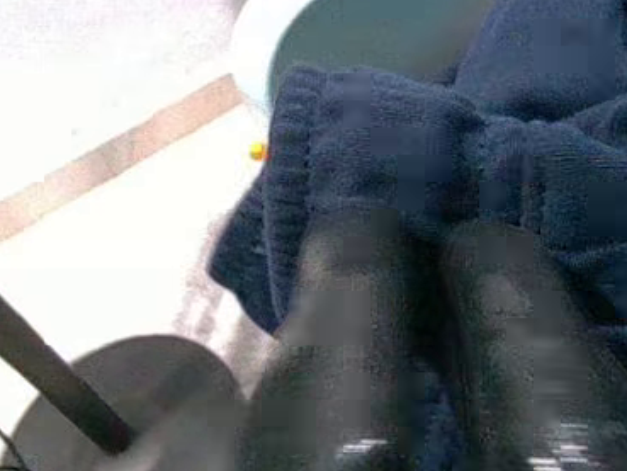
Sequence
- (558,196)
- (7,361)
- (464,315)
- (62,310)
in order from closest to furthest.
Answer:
(464,315) → (558,196) → (7,361) → (62,310)

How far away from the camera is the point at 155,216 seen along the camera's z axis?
1026 millimetres

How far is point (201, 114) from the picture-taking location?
110.6 cm

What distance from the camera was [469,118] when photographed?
0.11 m

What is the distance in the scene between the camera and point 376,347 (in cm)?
6.3

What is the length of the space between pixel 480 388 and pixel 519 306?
0.41 inches

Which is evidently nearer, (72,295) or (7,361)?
(7,361)

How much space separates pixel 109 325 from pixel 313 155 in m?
0.87

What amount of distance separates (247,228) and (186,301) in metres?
0.83

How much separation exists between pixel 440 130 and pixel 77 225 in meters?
1.01

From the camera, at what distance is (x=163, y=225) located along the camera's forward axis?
1.01 m

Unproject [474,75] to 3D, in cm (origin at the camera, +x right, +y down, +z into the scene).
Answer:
(3.8, -3.8, 16.0)

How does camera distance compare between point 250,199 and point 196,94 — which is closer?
point 250,199

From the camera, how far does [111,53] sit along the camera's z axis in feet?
3.26

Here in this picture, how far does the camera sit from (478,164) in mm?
104

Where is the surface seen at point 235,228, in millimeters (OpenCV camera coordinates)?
(-13, -1, 123)

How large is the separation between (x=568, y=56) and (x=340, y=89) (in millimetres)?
58

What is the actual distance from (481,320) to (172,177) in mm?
1027

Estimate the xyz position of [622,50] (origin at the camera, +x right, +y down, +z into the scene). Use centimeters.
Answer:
(6.3, -3.8, 13.4)

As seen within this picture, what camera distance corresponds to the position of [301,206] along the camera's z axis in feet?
0.36

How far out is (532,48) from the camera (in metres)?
0.15

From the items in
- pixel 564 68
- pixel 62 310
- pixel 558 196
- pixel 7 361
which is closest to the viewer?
pixel 558 196
